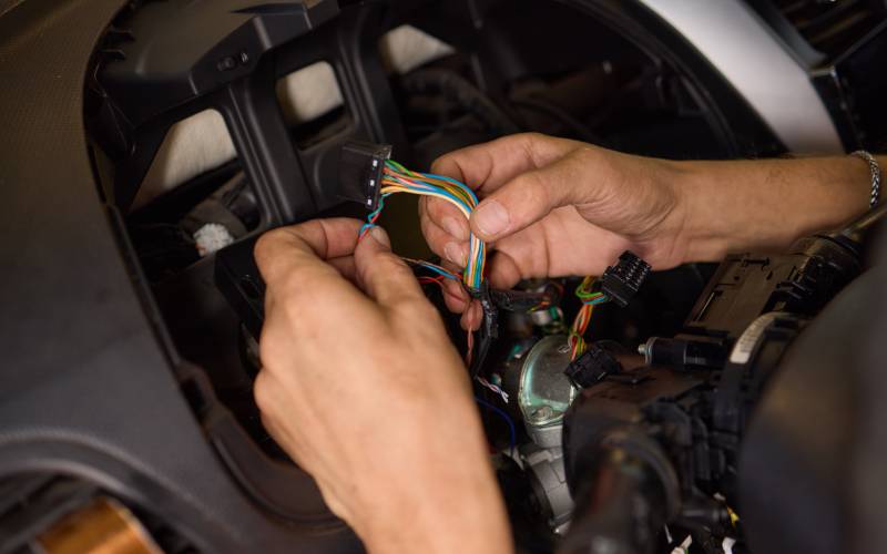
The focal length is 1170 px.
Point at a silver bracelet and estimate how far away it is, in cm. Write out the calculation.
Position in the image: (874, 175)
Edge pixels: (865, 151), (877, 204)
Span in pixels = sqrt((877 - 865)^2 + (204 - 151)^2) = 54 px
True span ≈ 3.0 cm
Depth = focal length * true span / span in pixels = 1170 * 3.0 / 54 = 65.0 cm
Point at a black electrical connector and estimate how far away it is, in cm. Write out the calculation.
Position in the image: (362, 172)
Edge pixels: (358, 203), (365, 143)
Span in pixels = sqrt((365 - 358)^2 + (203 - 143)^2) = 60 px
True span ≈ 2.6 cm
Depth = focal length * true span / span in pixels = 1170 * 2.6 / 60 = 50.7 cm
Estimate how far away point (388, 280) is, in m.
0.486
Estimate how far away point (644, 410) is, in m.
0.459
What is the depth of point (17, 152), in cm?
46.8
